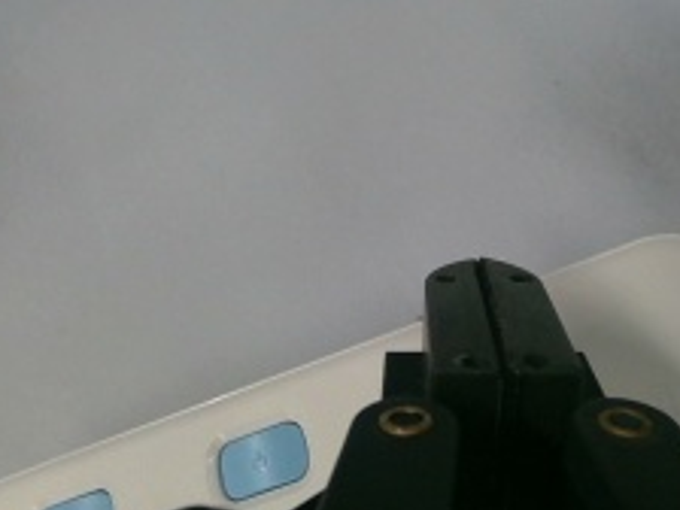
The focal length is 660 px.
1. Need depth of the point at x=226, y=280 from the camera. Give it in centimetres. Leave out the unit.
18.1
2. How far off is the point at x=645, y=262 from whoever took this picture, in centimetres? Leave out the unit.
11.4
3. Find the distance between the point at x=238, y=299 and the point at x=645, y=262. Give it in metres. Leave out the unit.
0.104
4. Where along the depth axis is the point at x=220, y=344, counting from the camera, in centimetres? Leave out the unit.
17.4
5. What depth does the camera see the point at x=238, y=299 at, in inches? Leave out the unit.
7.0
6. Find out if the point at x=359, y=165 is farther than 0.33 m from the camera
nope
